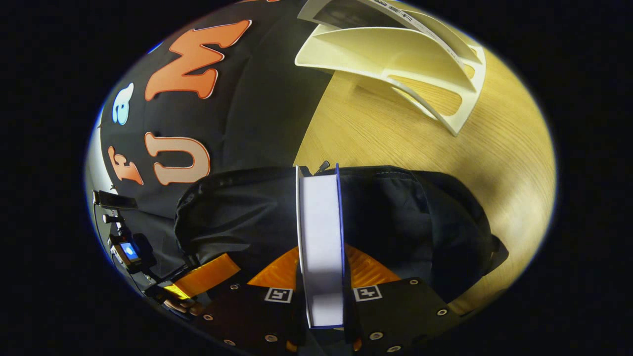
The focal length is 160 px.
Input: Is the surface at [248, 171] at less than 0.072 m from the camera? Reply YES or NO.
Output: NO
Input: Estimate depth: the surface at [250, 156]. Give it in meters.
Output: 0.606 m
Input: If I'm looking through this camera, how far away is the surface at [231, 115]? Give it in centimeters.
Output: 42.8 cm
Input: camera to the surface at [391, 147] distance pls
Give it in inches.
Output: 9.6 in
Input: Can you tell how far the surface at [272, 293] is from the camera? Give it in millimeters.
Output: 61 mm
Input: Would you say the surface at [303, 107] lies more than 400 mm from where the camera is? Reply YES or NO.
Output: YES
